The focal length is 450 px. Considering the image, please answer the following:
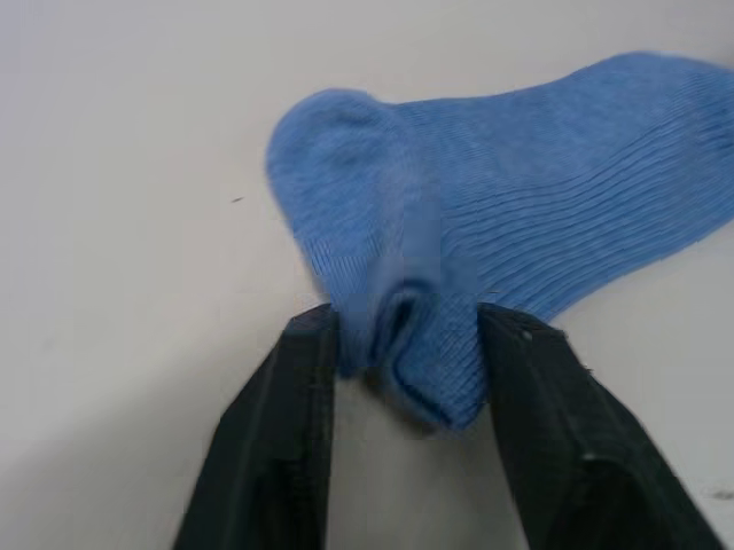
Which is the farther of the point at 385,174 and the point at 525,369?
the point at 385,174

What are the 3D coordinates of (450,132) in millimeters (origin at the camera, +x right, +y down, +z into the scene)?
(24, -41, 130)

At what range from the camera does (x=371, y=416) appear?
0.091 m

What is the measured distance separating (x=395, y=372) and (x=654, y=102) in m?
0.126

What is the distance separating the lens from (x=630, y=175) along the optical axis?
12.9cm

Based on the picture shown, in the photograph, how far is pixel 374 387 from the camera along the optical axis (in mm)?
91

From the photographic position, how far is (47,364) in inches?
3.53

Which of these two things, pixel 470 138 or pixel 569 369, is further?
pixel 470 138

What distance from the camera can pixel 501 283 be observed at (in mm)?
106

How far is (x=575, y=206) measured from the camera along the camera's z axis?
0.123 m

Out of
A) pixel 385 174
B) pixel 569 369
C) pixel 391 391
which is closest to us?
pixel 569 369

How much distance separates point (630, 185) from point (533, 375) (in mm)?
88

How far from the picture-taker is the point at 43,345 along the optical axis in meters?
0.091

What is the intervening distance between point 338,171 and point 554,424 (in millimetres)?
79

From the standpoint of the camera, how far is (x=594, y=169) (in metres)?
0.130

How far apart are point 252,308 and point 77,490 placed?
1.80 inches

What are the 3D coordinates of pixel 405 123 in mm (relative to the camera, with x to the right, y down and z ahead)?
(11, -42, 127)

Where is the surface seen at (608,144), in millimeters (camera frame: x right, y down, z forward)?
(72, -38, 134)

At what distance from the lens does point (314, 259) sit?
0.344 ft

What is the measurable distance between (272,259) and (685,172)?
0.122 m

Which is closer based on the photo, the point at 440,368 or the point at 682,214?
the point at 440,368

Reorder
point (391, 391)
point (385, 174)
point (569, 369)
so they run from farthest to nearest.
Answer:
point (385, 174), point (391, 391), point (569, 369)

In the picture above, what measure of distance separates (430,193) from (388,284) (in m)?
0.034
